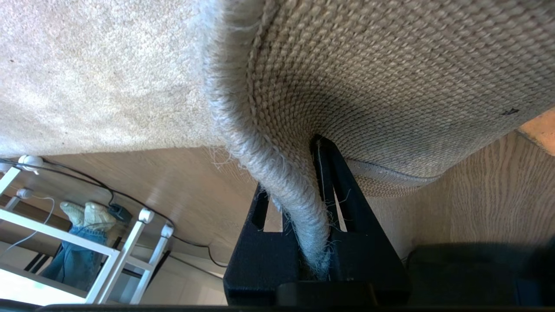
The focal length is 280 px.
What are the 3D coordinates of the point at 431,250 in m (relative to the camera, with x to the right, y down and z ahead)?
(0.305, 0.177, 0.556)

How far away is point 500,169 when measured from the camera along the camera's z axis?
0.315 meters

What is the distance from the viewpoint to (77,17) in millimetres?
274

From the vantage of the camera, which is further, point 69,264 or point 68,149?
point 69,264

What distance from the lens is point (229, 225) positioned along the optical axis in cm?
85.0

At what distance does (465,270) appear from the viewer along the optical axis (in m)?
0.491

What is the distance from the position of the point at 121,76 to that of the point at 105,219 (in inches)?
40.57

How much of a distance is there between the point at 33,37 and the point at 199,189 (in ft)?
1.298

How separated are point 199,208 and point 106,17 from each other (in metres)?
0.577

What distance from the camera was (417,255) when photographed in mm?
561

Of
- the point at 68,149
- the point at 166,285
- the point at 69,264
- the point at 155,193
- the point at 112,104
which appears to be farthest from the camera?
the point at 166,285

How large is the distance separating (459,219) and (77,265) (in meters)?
1.382

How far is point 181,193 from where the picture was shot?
0.705 metres

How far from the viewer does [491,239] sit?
459mm

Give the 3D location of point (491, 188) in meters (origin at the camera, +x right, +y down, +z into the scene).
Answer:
(0.269, 0.034, 0.351)

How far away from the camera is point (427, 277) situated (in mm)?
520

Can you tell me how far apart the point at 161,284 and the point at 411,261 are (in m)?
1.922

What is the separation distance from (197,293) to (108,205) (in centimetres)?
144.3

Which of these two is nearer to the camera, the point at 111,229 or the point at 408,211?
the point at 408,211

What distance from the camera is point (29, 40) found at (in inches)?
12.95

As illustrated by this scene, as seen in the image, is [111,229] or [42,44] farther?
[111,229]

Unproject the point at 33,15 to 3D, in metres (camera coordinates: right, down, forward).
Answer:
(-0.253, -0.151, 0.289)

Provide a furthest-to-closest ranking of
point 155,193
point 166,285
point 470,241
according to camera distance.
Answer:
1. point 166,285
2. point 155,193
3. point 470,241
